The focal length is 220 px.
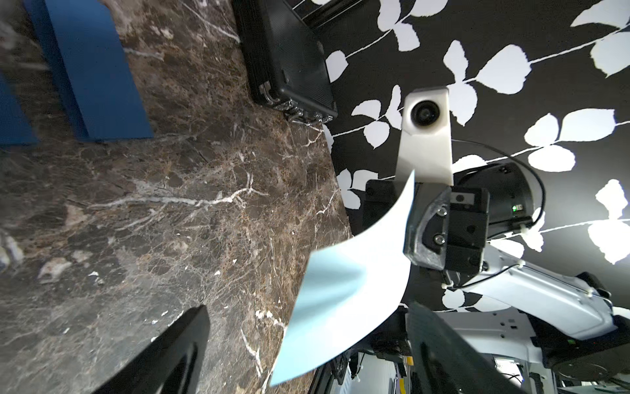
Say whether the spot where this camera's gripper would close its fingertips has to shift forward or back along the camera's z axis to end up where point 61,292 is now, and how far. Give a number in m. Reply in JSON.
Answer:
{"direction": "forward", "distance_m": 0.058}

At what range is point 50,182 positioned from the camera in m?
0.159

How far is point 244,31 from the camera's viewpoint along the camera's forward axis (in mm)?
383

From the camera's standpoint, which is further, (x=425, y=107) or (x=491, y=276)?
(x=491, y=276)

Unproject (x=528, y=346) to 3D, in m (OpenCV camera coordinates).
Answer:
(0.318, 0.212, 0.320)

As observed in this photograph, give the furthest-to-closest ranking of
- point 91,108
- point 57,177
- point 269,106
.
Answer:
point 269,106, point 91,108, point 57,177

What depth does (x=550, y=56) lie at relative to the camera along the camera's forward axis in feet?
1.654

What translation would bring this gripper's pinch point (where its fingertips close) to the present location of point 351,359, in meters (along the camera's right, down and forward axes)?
(0.100, 0.316, 0.419)

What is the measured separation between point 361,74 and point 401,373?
103.7 centimetres

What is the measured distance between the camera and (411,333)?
99mm

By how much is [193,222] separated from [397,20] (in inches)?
27.79

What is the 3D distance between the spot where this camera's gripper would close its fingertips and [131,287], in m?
0.180

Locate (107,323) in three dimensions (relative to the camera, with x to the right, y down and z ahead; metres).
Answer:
(-0.156, 0.096, 0.171)

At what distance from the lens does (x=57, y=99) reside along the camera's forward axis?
0.172m

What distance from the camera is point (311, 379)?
0.382 meters

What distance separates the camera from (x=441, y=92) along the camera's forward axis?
6.40 inches

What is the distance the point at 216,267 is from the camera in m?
0.264

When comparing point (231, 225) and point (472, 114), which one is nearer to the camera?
point (231, 225)

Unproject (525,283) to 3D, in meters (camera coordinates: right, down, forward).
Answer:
(0.256, 0.102, 0.261)

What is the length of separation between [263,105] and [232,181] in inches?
6.44

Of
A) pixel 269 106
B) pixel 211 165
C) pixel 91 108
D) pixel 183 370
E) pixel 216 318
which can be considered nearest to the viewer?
pixel 183 370

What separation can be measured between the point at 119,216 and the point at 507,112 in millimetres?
788

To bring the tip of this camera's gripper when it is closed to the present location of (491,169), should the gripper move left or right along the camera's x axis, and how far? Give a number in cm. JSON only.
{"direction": "right", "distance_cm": 18.2}

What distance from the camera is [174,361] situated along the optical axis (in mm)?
73

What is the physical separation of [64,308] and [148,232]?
0.231 feet

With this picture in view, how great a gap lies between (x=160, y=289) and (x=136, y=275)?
0.081 feet

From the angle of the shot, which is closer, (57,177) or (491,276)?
(57,177)
